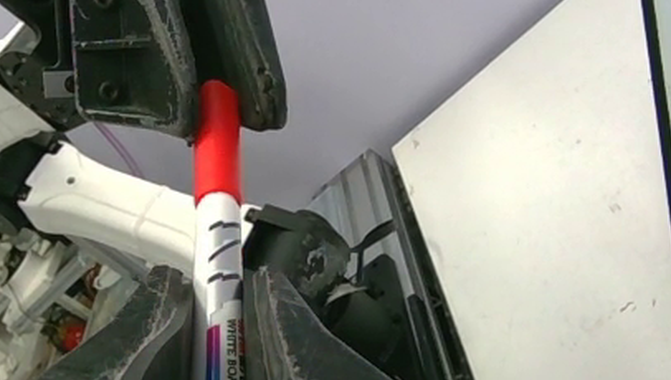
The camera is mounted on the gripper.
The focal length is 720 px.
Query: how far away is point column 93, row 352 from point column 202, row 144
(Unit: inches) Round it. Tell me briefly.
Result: The distance separating point column 202, row 144 and point column 93, row 352 is roughly 3 inches.
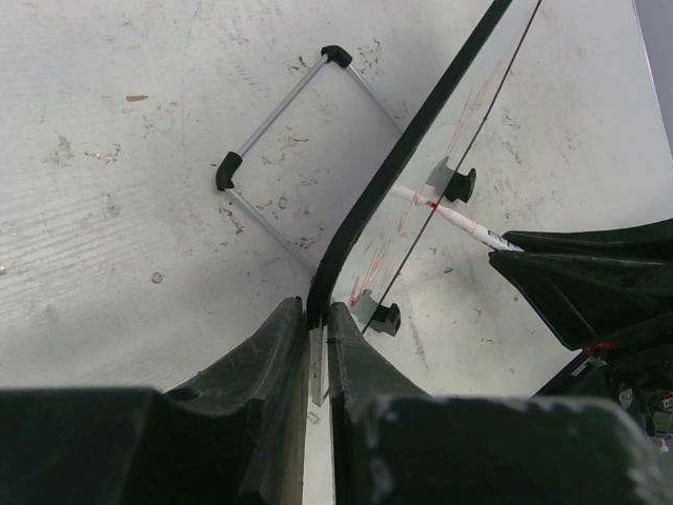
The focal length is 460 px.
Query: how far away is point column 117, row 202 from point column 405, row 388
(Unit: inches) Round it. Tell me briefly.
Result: The distance separating point column 405, row 388 and point column 117, row 202 is roughly 9 inches.
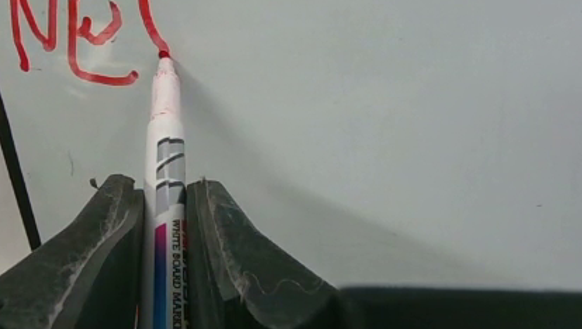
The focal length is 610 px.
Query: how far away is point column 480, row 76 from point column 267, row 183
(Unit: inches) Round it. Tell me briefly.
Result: The distance separating point column 267, row 183 and point column 480, row 76 is roughly 3 inches.
